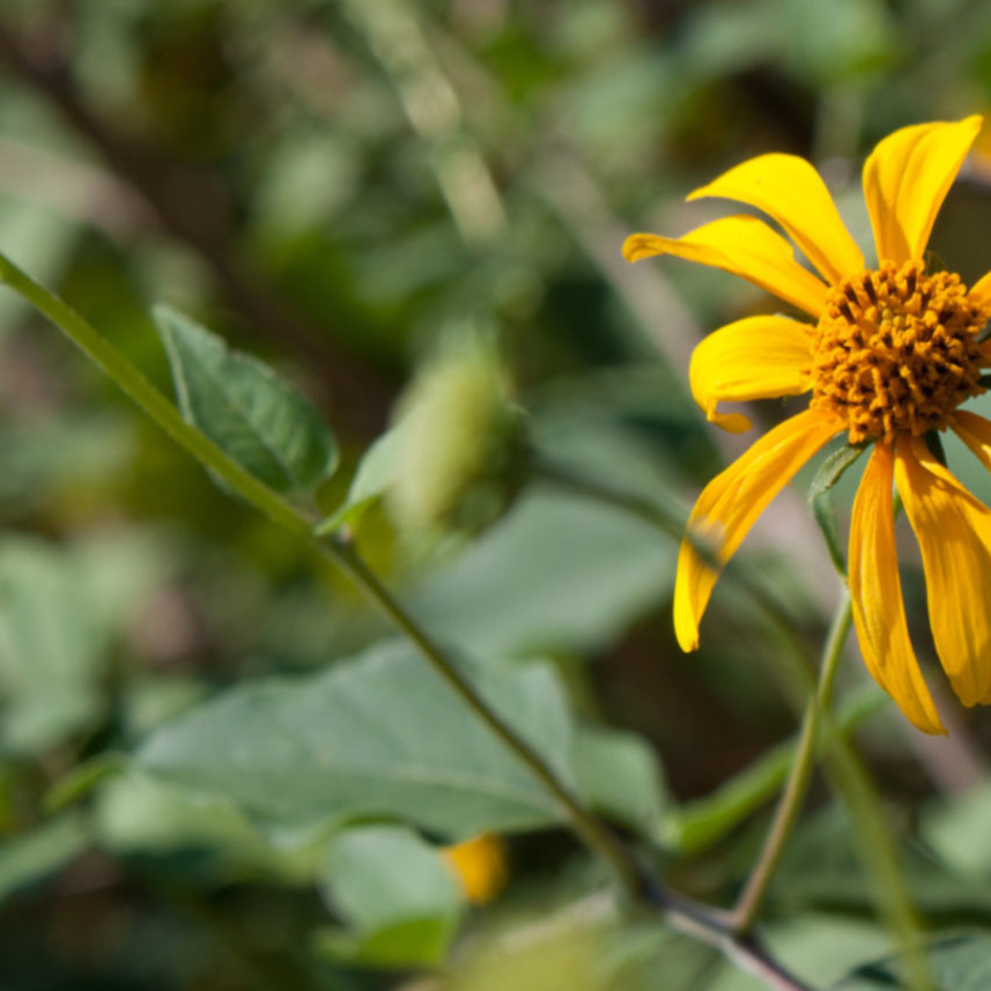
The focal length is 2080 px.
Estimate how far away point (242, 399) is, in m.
0.191
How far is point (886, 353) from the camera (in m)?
0.181
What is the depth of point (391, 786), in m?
0.208
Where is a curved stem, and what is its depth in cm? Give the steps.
Position in the image: (794, 775)
Edge pixels: (744, 927), (845, 597)
Size in pixels = √((845 - 744)² + (927 - 597)²) = 345 px
Actual size ≈ 3.0 cm
Distance = focal length × actual size / size in pixels = 2080 × 3.0 / 345 = 18.1 cm
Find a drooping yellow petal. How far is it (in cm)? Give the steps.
Position in the image: (885, 594)
Edge pixels: (873, 446), (906, 719)
Size in pixels = √((906 - 873)² + (719 - 446)²) = 275 px
Actual size ≈ 2.2 cm
Distance = focal length × actual size / size in pixels = 2080 × 2.2 / 275 = 16.6 cm
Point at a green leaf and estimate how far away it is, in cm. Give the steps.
Position in the image: (369, 749)
Edge pixels: (133, 759), (568, 745)
Size in pixels = √((568 - 133)² + (759 - 745)²) = 435 px
Actual size ≈ 4.4 cm
Distance = focal length × actual size / size in pixels = 2080 × 4.4 / 435 = 21.0 cm
